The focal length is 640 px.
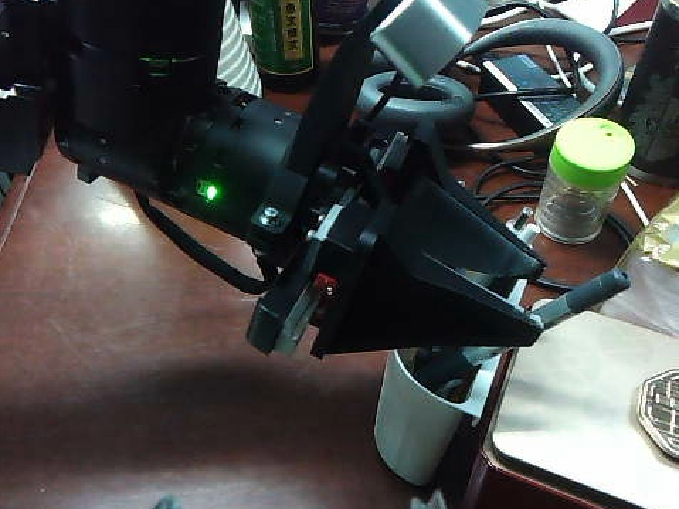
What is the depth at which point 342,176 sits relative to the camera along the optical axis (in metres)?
0.24

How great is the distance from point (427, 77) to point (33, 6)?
13.8cm

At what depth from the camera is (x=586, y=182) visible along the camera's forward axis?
42.3 cm

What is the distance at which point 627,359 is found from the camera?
0.975 ft

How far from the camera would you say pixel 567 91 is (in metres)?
0.56

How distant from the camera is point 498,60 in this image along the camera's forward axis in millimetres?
595

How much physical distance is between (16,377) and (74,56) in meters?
0.24

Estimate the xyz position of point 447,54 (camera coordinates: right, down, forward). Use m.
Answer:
(0.033, -0.061, 0.197)

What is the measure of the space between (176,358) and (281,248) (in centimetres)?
19.4

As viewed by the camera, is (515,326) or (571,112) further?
(571,112)

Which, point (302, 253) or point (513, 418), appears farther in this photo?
point (513, 418)

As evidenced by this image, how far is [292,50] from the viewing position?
22.89 inches

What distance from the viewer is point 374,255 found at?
0.22 metres

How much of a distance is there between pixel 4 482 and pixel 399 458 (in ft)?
0.70

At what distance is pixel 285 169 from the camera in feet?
0.77

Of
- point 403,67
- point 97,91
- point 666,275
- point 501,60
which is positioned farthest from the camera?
point 501,60

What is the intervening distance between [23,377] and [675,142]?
48.5cm

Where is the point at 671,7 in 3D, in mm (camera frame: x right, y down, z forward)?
(229, -170, 446)

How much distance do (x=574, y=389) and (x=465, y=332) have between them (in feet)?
0.26

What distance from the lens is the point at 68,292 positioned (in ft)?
1.45

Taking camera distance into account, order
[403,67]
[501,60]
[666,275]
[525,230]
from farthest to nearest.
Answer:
1. [501,60]
2. [666,275]
3. [525,230]
4. [403,67]

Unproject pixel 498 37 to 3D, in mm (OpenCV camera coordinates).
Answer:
(149, -203, 608)

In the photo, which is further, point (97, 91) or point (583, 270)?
point (583, 270)
